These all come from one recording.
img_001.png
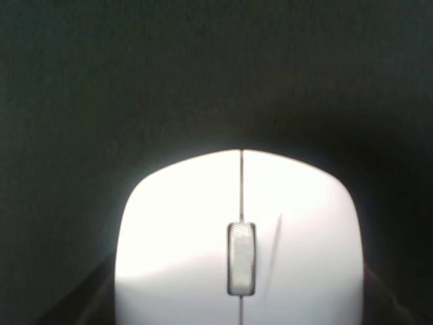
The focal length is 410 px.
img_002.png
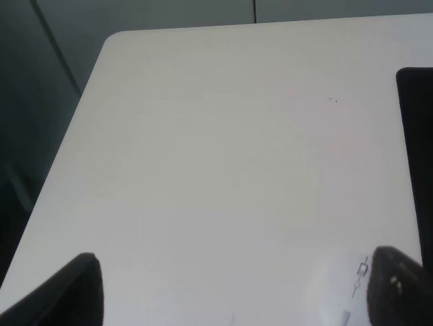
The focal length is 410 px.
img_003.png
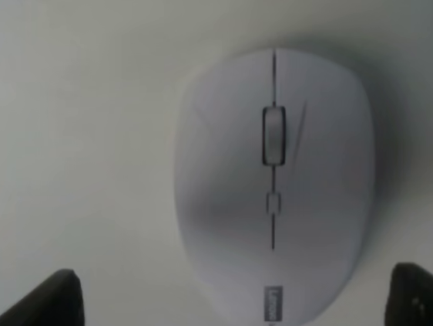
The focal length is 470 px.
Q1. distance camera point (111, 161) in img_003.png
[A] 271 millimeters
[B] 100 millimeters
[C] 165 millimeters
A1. C

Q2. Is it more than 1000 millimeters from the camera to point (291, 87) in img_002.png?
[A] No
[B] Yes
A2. A

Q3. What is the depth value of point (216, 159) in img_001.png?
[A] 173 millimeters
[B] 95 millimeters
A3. B

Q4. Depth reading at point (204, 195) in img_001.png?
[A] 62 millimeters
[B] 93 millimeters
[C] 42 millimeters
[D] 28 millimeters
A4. B

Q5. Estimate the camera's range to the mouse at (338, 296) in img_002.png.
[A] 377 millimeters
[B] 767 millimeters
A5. A

